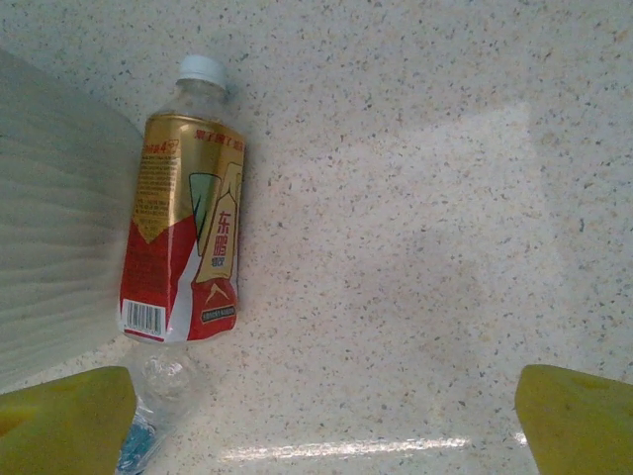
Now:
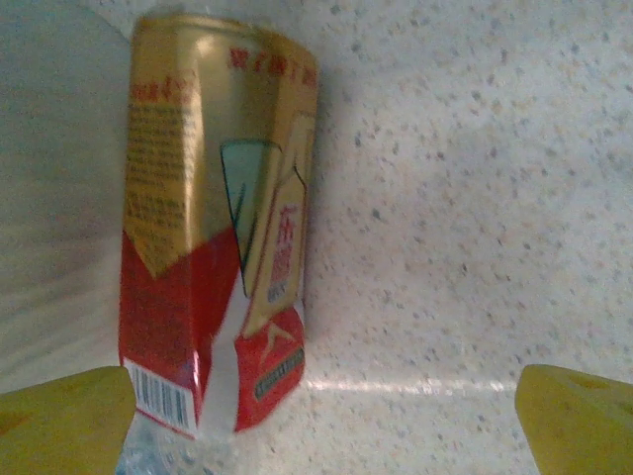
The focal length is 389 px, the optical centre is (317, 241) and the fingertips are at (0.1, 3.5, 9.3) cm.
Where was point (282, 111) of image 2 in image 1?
[222, 160]
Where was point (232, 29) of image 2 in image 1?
[198, 121]
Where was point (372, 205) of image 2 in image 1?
[277, 219]
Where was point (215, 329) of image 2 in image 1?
[180, 271]
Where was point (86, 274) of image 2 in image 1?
[106, 249]
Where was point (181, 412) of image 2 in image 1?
[157, 323]
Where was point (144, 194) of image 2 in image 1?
[147, 199]
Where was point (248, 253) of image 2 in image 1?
[201, 232]
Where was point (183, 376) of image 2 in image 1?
[160, 299]
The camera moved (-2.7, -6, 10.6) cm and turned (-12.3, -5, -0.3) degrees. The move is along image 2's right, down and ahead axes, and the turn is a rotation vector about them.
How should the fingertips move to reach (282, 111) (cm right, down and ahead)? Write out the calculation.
Same point in image 1: (222, 160)
Lens distortion: small
Corrected for the turn = (222, 160) rotated by (12.3, 5, 0.3) degrees = (253, 69)
Shift in y = 69 - 111 = -42 px
Pixels from centre = 69 - 241 = -172 px
Depth = (focal length * move down - pixels from centre * move ahead) / shift = (389 * (-6) - (-172) * 10.6) / (-42) = (-2334 - (-1823.2)) / (-42) = -510.8 / (-42) = 12.2 cm
Right of the camera = (x - centre x) * depth / focal length = (282 - 317) * 12.2 / 389 = -1.1 cm
Down from the camera = (y - centre y) * depth / focal length = (111 - 241) * 12.2 / 389 = -4.1 cm
Offset = (right, down, depth) - fingertips = (-1.1, -4.1, 12.2) - (0.1, 3.5, 9.3) = (-1.2, -7.6, 2.9) cm
Would the fingertips close on that exact spot? no
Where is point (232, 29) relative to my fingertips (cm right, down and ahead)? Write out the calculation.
Same point in image 1: (198, 121)
Lens distortion: small
Corrected for the turn = (198, 121) rotated by (12.3, 5, 0.3) degrees = (226, 25)
Shift in x = 226 - 232 = -6 px, too small to triangulate
Estimated depth ≈ 10.9 cm
Right of the camera = (x - centre x) * depth / focal length = (232 - 317) * 10.9 / 389 = -2.4 cm
Down from the camera = (y - centre y) * depth / focal length = (29 - 241) * 10.9 / 389 = -5.9 cm
Offset = (right, down, depth) - fingertips = (-2.4, -5.9, 10.9) - (0.1, 3.5, 9.3) = (-2.5, -9.4, 1.6) cm
Would the fingertips close on that exact spot? no
